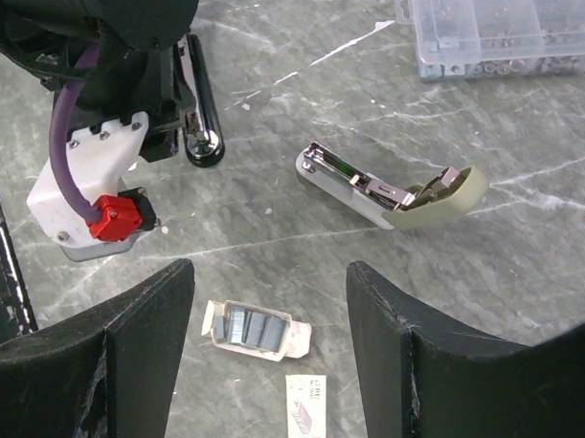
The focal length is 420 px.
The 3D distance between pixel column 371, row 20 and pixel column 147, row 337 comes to 41.7 cm.
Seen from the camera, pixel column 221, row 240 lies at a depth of 36.3 cm.
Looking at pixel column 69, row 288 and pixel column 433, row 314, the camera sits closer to pixel column 433, row 314.
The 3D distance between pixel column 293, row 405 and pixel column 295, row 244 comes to 12.7 cm.
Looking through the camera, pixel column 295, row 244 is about 35.6 cm away.
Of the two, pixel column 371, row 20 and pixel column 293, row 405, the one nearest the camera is pixel column 293, row 405.
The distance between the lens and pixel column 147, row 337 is 10.1 cm.
